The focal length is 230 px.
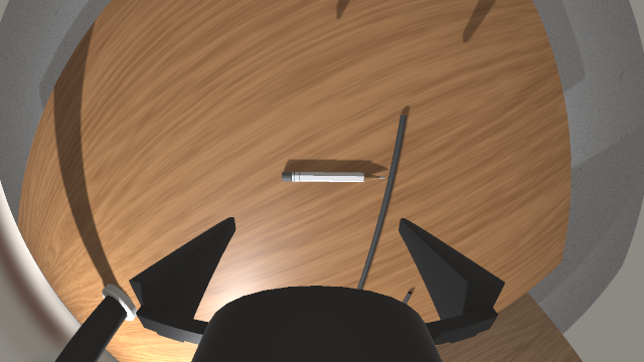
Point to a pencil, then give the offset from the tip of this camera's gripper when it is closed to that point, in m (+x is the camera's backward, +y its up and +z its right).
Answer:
[327,177], offset (-0.073, 0.032, 0.008)

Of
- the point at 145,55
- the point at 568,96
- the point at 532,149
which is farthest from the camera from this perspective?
the point at 568,96

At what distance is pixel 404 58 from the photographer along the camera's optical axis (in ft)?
0.624

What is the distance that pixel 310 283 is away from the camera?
26.9cm

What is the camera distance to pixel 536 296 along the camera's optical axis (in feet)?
4.073

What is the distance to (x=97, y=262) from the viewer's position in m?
0.280

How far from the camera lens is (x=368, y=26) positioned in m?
0.181

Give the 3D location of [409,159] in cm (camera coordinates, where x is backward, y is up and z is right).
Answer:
(-22.1, 2.2, 8.7)

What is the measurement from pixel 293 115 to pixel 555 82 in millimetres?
362

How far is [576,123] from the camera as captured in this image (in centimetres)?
79.3

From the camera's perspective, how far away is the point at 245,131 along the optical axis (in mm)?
212

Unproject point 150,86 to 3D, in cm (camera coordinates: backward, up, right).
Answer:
(-19.4, 10.5, -19.1)

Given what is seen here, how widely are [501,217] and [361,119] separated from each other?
233 millimetres

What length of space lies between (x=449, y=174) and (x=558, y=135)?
0.216 meters

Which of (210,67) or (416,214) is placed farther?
(416,214)

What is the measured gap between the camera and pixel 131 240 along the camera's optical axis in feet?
0.844

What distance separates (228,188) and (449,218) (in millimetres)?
250

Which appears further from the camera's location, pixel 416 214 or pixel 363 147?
pixel 416 214
